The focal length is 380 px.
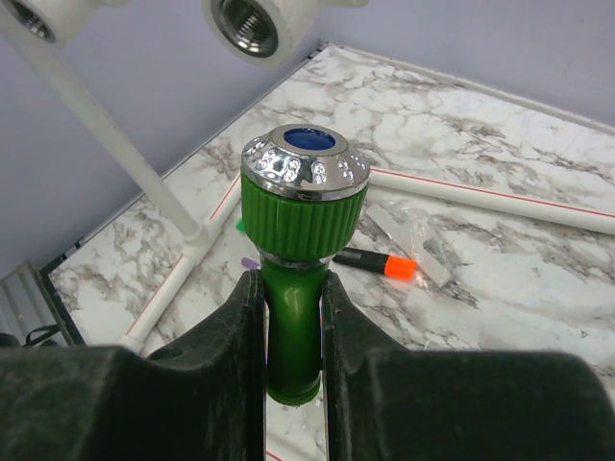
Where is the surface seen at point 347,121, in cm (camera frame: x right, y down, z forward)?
(6.4, -19.5, 65.6)

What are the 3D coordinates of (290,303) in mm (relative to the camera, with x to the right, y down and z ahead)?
(-6, 23, 123)

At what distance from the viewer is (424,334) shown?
42.6 cm

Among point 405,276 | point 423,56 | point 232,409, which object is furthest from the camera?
point 423,56

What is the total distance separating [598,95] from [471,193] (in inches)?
8.81

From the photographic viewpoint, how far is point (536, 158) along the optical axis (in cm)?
51.9

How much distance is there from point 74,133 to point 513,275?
67.7 cm

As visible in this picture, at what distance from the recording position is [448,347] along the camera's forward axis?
41.2 cm

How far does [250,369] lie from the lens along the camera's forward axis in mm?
103

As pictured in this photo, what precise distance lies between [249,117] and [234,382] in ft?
2.31

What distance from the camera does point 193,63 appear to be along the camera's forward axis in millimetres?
684

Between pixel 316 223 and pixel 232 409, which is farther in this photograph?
pixel 316 223

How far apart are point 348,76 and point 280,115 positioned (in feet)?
0.51

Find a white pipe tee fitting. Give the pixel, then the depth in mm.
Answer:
(252, 23), 153 mm

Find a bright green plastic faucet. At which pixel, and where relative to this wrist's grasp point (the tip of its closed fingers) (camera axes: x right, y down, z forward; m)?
[303,206], offset (0.004, -0.027, -0.049)

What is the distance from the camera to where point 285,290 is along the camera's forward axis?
4.85 inches

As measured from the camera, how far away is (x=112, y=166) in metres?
0.67

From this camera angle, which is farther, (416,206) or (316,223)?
(416,206)

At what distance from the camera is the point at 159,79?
65.4 cm
